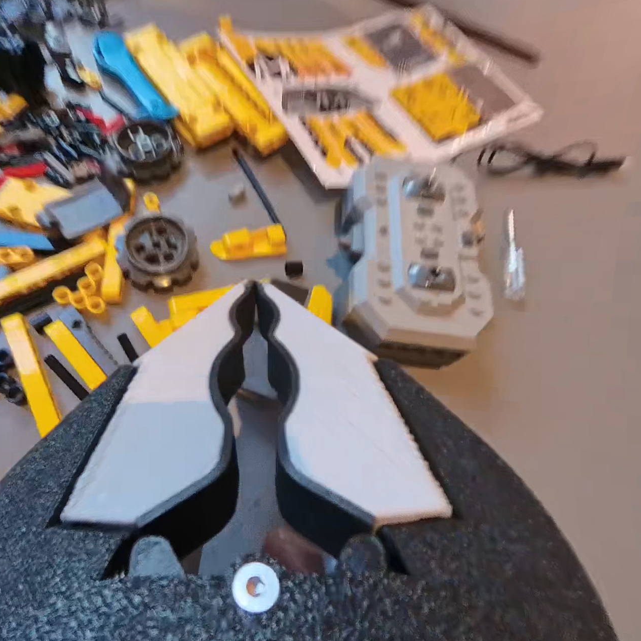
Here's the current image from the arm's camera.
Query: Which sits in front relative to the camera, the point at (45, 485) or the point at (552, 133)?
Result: the point at (45, 485)
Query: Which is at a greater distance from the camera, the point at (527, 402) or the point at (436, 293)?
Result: the point at (527, 402)
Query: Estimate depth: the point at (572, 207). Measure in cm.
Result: 28.0 cm
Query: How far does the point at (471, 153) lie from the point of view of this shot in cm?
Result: 28.3 cm
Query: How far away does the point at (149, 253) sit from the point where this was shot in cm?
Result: 18.4 cm
